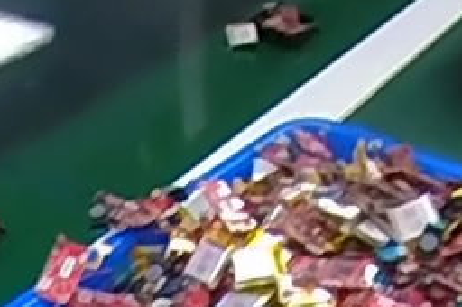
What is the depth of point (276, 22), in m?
0.74
